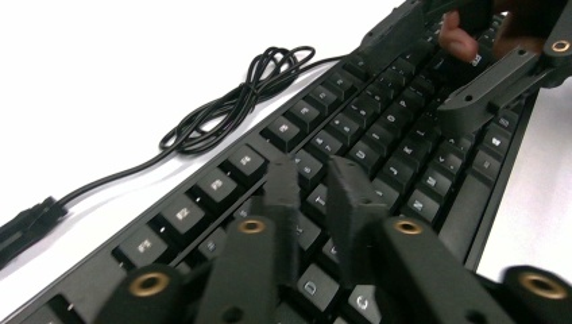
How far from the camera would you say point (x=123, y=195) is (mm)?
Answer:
145 millimeters
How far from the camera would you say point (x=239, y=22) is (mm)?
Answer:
250 millimeters
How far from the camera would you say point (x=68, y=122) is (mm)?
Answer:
165 millimeters
